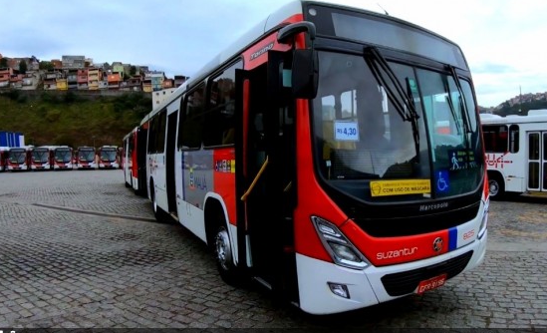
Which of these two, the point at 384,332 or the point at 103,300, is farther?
the point at 103,300

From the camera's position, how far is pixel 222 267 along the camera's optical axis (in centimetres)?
527

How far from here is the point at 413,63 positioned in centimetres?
389

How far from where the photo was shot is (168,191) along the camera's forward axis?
8624 millimetres

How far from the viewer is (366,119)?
3525 millimetres

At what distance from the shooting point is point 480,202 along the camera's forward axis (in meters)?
4.18

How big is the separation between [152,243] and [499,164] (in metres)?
11.4

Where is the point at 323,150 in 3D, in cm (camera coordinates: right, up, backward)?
(41, 14, -335)

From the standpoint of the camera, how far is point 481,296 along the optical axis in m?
4.70

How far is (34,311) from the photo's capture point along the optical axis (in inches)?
182

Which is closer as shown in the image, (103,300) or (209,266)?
(103,300)

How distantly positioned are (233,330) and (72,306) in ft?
6.73

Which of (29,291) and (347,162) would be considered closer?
(347,162)

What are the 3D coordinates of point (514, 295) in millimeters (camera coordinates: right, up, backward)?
(2796, -1495, -4696)

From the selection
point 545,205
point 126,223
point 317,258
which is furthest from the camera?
point 545,205

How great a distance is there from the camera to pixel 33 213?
1198 cm

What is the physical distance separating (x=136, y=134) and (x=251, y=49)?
1337cm

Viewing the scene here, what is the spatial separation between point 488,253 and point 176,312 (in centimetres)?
500

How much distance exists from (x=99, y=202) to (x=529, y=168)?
1450cm

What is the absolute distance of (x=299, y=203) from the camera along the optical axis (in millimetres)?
3383

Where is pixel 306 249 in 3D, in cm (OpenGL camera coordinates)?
(27, -68, -336)

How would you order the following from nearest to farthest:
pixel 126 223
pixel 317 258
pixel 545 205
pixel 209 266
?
pixel 317 258 < pixel 209 266 < pixel 126 223 < pixel 545 205

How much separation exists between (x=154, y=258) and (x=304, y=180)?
4.32 metres
